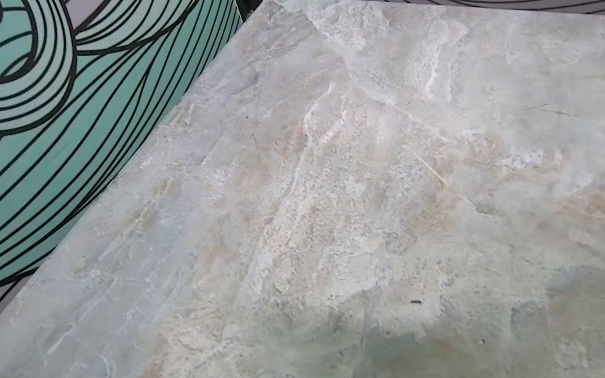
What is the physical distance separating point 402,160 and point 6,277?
0.937 ft

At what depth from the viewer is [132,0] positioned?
34.4 centimetres

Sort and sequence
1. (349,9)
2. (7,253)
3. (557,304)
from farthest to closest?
(349,9)
(7,253)
(557,304)

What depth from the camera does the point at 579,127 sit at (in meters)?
0.221

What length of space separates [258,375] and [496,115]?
0.743 ft

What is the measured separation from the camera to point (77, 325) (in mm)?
224

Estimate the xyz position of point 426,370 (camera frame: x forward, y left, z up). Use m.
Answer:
(0.157, -0.059, -0.081)

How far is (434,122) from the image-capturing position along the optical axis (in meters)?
0.257

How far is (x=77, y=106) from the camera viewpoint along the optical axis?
0.319 meters

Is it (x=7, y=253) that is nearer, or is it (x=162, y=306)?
(x=162, y=306)

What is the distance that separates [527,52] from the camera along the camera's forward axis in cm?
28.5

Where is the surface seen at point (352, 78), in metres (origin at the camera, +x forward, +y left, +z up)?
(0.316, -0.046, 0.090)

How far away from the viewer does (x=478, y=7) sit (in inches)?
13.90

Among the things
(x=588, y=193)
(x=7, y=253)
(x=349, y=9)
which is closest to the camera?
(x=588, y=193)

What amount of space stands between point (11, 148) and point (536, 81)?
1.252 ft

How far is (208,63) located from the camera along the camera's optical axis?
0.424 metres

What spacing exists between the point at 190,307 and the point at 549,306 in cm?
19.2

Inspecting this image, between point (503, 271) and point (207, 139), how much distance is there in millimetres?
235

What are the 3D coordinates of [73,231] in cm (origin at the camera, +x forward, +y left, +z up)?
(27.4, 14.7, -2.8)

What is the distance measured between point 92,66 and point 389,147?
0.240 metres

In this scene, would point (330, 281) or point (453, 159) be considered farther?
point (453, 159)

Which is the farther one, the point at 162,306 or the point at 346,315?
the point at 162,306

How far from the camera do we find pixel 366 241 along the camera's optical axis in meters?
0.209
